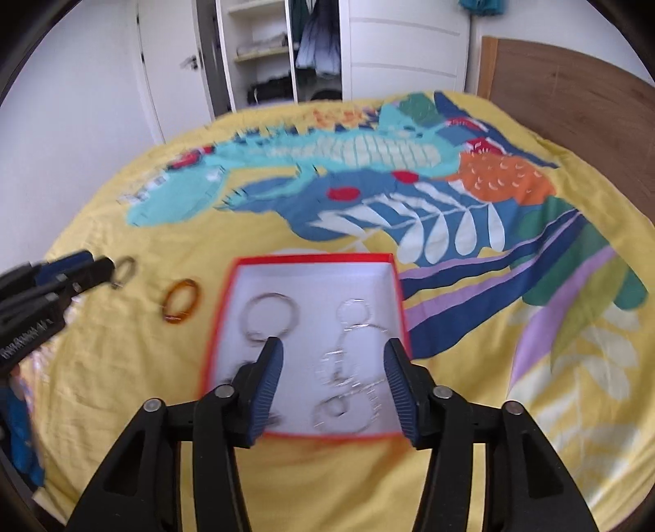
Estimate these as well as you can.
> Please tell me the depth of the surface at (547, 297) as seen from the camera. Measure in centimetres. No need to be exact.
25
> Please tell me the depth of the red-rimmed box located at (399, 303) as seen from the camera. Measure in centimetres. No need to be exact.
27
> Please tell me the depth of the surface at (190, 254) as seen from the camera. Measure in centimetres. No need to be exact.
38
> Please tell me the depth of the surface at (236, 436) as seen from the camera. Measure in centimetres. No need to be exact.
6
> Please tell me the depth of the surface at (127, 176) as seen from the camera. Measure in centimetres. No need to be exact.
71
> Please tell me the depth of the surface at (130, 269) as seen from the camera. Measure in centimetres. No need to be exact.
37
